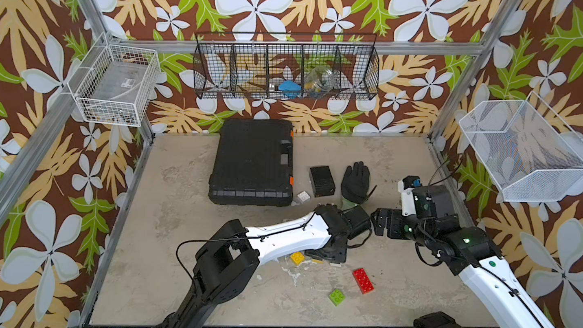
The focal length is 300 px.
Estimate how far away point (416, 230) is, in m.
0.625
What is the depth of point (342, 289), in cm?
84.9
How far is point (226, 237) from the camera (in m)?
0.514
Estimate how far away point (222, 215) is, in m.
0.999
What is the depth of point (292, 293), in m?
0.843
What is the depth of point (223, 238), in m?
0.517
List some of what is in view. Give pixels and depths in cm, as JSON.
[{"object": "yellow lego brick", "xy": [297, 258], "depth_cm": 88.8}, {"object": "red lego brick", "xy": [364, 283], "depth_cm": 84.5}, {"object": "black green work glove", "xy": [355, 181], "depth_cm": 107.1}, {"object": "small black battery box", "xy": [324, 184], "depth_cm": 101.8}, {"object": "lime green lego brick", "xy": [336, 298], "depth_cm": 81.9}]
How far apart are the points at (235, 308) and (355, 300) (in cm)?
33.6
